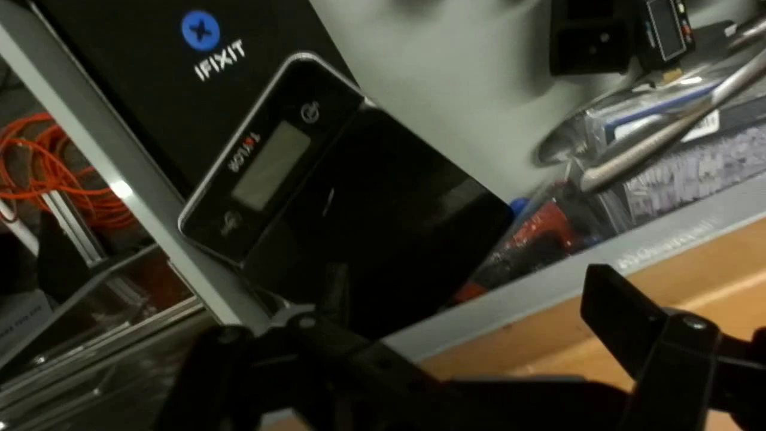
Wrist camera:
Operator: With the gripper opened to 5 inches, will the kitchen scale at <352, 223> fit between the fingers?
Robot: no
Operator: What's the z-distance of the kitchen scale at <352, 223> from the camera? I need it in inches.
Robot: roughly 11.6 inches
